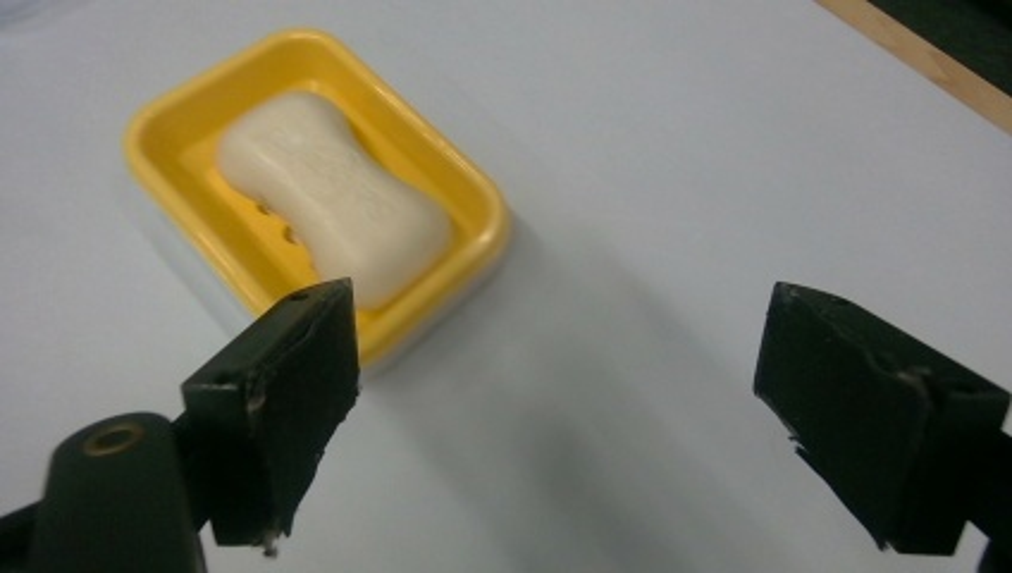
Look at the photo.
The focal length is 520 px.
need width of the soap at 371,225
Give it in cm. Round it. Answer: 4 centimetres wide.
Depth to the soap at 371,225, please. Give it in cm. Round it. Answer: 18 centimetres or so.
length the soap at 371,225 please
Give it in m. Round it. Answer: 0.09 metres, roughly.
